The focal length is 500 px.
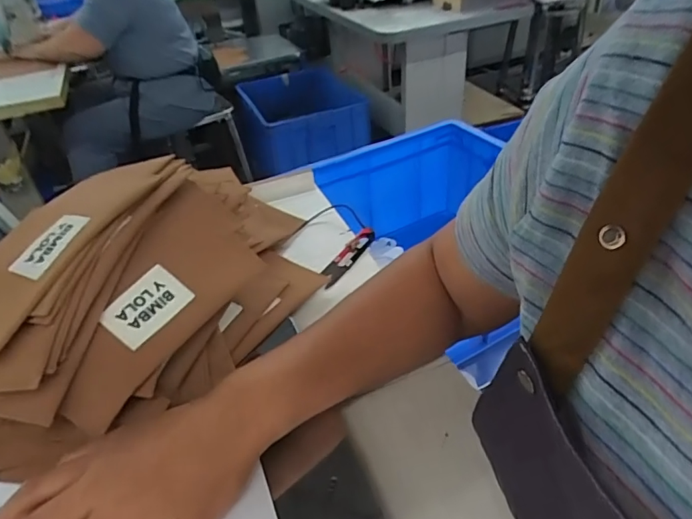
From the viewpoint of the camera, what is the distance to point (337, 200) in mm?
897

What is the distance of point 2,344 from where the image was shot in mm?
326

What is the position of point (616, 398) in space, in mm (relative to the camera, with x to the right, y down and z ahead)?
(118, 60, 216)

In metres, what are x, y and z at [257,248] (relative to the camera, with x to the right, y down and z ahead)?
(-0.091, -0.011, 0.510)

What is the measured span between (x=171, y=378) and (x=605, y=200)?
30.6 centimetres

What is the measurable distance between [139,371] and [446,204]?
77.9 cm

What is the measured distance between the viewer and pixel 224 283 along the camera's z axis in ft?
1.288

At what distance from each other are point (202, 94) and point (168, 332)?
5.615 ft

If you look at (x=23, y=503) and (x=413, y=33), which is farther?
(x=413, y=33)

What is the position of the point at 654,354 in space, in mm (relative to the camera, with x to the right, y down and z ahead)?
(129, 40, 208)

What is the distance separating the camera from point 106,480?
0.960ft

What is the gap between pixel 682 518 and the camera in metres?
0.193

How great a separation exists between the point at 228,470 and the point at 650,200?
0.272 metres

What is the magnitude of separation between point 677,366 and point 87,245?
0.368m

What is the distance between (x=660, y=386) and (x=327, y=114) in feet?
6.193

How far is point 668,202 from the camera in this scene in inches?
7.90

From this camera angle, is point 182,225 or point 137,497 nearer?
point 137,497

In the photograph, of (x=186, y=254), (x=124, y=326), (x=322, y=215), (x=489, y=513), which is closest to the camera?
(x=489, y=513)

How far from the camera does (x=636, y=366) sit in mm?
213

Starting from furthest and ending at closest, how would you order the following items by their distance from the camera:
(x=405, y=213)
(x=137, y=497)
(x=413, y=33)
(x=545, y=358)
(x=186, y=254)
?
1. (x=413, y=33)
2. (x=405, y=213)
3. (x=186, y=254)
4. (x=137, y=497)
5. (x=545, y=358)

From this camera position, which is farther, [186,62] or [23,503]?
[186,62]

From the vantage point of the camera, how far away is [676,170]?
19.7 cm

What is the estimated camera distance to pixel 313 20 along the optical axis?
2.596m
